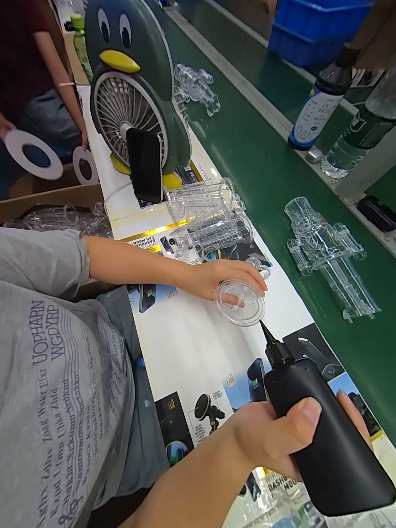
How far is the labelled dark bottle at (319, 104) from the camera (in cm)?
50.5
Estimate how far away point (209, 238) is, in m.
0.362
